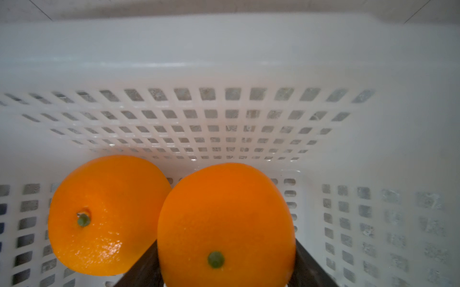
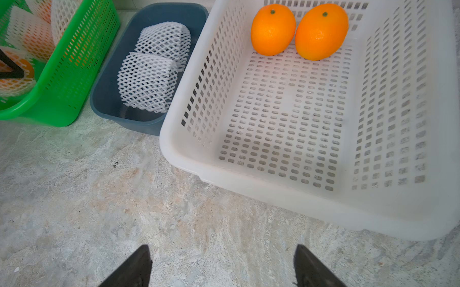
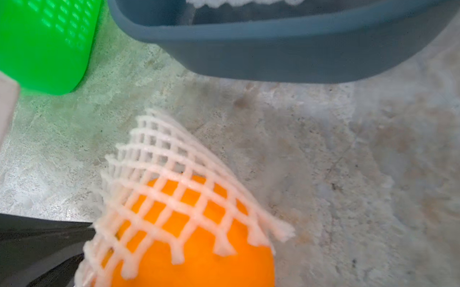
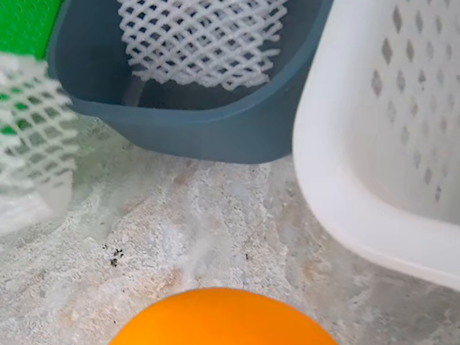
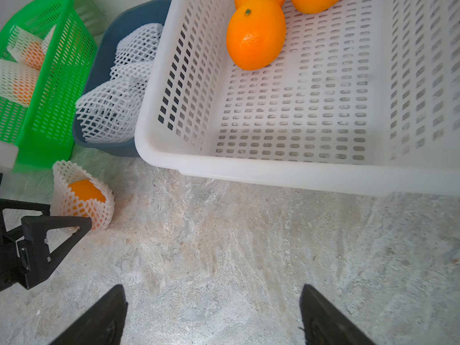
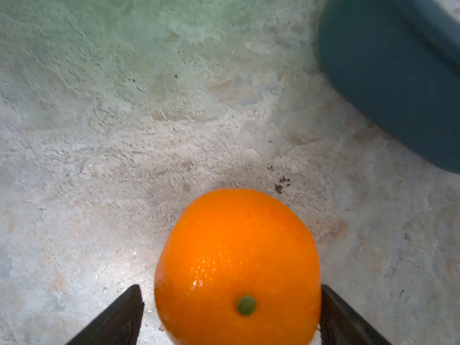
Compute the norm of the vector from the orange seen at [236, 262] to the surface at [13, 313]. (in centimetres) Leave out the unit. 15.4
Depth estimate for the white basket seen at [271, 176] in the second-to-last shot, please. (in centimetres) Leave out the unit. 14.4
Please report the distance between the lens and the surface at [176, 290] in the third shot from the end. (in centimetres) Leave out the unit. 25.7
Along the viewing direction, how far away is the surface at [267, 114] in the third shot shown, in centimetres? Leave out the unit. 15.5
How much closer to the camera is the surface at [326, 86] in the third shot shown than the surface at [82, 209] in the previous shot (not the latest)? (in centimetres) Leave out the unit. 10.8
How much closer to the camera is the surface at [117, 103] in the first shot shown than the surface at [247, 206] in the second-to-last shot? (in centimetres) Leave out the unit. 17.4
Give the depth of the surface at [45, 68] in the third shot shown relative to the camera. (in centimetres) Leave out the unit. 18.6
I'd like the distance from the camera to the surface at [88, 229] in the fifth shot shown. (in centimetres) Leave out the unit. 25.2
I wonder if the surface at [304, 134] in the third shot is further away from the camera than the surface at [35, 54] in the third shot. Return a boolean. false
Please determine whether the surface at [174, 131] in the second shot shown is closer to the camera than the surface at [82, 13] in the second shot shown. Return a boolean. true
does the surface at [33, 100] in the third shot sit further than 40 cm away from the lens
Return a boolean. false
